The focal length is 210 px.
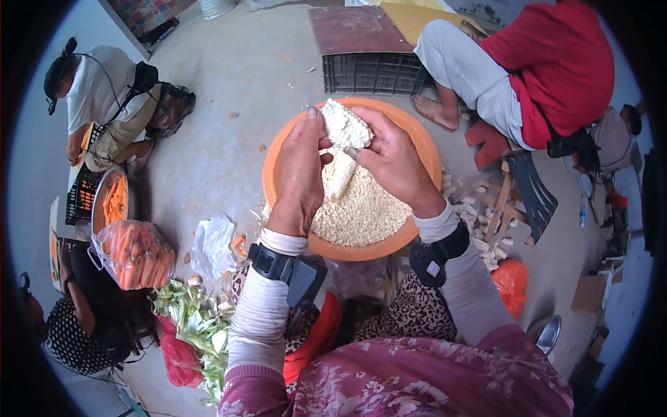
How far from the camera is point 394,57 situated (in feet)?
2.091

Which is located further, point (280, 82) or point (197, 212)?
point (280, 82)

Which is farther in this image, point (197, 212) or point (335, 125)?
point (197, 212)

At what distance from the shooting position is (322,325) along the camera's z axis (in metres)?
0.376

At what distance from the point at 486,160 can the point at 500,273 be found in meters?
0.480

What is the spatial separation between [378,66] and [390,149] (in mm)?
684

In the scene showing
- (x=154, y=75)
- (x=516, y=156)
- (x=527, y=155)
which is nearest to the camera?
(x=516, y=156)

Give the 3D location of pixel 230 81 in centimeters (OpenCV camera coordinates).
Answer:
(-55.0, -64.5, 89.9)

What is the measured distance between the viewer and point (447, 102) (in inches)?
27.62

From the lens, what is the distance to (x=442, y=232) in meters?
0.239

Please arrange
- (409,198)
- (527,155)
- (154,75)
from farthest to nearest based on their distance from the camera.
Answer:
(154,75)
(527,155)
(409,198)

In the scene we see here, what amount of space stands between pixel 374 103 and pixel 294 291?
607 mm

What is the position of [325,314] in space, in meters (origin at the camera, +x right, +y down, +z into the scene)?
(-0.019, 0.241, 0.420)

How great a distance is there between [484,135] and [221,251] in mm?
1131

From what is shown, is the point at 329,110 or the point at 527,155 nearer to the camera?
the point at 329,110

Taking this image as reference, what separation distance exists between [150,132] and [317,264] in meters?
1.303

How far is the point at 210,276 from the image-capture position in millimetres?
706

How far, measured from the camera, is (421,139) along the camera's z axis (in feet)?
1.900

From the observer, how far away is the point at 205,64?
36.69 inches

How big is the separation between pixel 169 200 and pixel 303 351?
90.5cm

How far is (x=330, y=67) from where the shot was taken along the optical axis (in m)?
0.713

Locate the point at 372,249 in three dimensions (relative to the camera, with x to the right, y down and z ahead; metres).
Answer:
(0.113, 0.136, 0.618)

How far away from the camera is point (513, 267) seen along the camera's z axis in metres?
0.623
